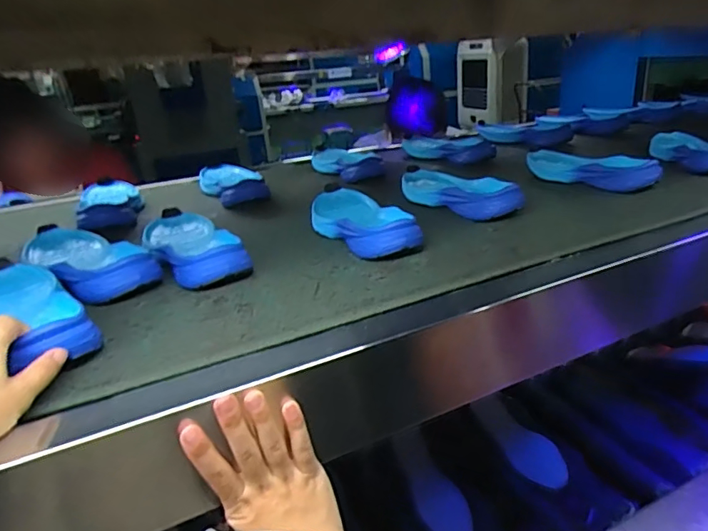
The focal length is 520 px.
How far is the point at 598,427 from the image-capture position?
98.5 centimetres

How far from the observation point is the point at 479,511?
81.1 centimetres

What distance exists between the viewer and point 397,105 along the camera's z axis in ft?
4.92

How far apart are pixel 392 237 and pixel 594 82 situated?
1371 millimetres

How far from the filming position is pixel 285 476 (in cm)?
39.0

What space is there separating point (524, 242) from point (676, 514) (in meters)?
0.46

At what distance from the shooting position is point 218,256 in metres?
0.55

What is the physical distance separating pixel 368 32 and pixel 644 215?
534mm

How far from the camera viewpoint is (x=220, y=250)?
558 mm

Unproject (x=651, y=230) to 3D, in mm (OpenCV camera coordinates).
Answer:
(345, -41, 575)

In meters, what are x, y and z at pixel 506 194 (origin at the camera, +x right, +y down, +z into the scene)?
(0.199, -0.093, 0.662)

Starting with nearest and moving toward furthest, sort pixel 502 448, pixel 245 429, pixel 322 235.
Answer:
pixel 245 429, pixel 322 235, pixel 502 448

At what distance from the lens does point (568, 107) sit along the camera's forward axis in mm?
1684

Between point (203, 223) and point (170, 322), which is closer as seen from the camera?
point (170, 322)

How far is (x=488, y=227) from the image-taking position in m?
0.66

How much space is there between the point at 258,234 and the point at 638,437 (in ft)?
2.66

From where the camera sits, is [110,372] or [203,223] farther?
[203,223]

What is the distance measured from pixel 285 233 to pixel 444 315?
0.34m

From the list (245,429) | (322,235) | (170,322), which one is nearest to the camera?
(245,429)

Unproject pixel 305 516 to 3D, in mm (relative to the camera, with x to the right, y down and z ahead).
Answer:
(-34, 182, 380)

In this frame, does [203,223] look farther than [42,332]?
Yes

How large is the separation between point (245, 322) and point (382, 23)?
322 millimetres

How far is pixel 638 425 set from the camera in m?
0.98
